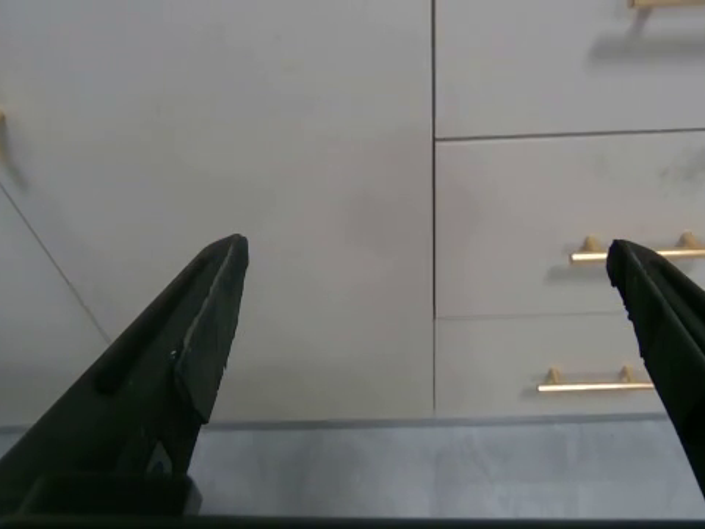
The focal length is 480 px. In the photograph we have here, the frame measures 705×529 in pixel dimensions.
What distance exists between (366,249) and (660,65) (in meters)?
0.234

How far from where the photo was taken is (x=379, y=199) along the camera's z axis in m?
0.353

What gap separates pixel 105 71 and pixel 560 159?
0.298 m

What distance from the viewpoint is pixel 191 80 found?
12.15 inches

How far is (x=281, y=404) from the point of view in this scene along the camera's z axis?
54.4 cm

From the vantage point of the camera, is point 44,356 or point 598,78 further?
point 44,356

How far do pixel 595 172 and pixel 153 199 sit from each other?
0.321 meters

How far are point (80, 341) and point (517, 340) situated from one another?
42.3 cm

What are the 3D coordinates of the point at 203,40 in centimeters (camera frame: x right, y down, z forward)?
(-8.7, -13.2, 29.1)

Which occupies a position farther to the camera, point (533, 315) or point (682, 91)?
point (533, 315)

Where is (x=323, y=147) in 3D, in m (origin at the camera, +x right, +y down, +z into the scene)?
(-0.018, -0.079, 0.331)

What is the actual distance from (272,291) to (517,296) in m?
0.213

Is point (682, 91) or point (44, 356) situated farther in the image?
point (44, 356)

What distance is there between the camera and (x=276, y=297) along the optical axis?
430mm

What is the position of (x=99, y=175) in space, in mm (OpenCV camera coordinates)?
(-181, -64, 363)

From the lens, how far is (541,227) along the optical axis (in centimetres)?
35.6

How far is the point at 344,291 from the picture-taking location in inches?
16.51

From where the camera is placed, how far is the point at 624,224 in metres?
0.347

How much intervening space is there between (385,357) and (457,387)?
0.293 ft

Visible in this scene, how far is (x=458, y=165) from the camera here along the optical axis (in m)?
0.328

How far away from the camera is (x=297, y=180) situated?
350 mm
